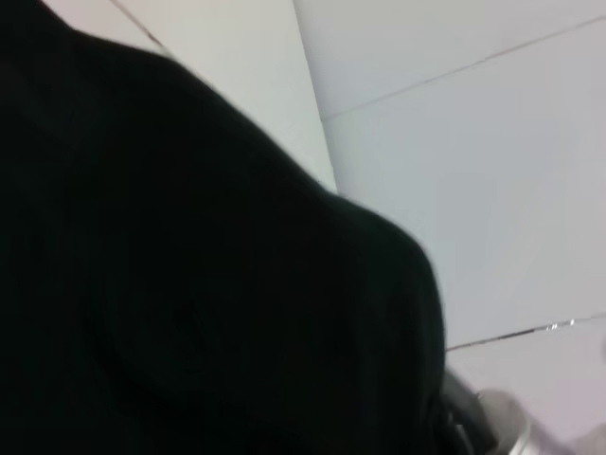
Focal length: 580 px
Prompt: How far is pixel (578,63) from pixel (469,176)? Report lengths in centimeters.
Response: roughly 18.1 centimetres

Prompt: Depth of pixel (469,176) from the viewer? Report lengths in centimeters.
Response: roughly 71.7 centimetres

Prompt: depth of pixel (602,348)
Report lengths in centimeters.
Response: roughly 62.8 centimetres

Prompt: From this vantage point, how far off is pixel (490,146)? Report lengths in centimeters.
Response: roughly 71.4 centimetres

